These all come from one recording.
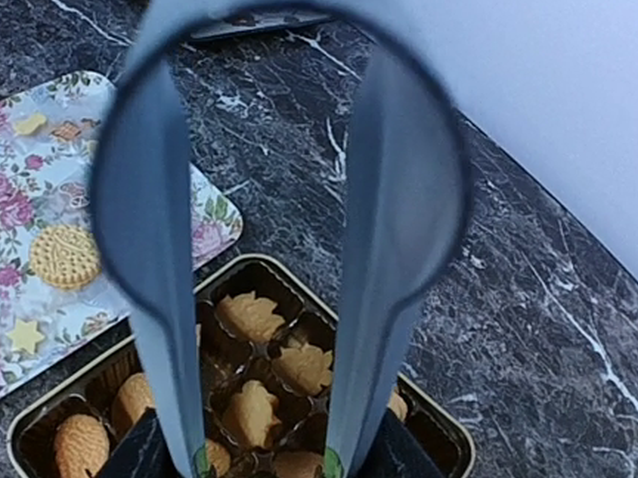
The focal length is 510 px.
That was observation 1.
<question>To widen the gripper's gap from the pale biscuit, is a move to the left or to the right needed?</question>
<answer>Right</answer>
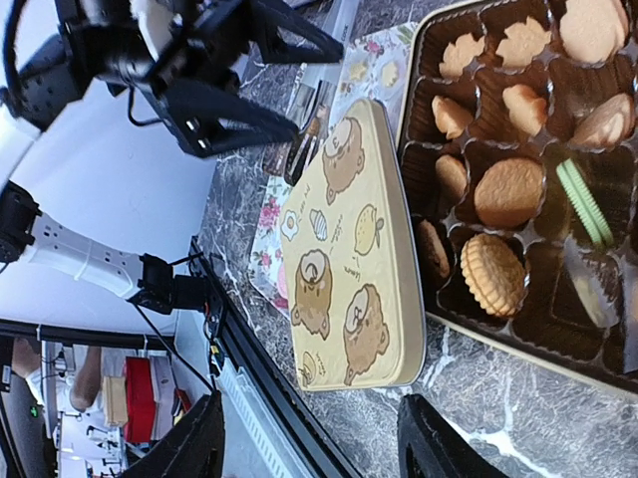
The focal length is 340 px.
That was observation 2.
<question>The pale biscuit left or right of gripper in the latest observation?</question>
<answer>Right</answer>
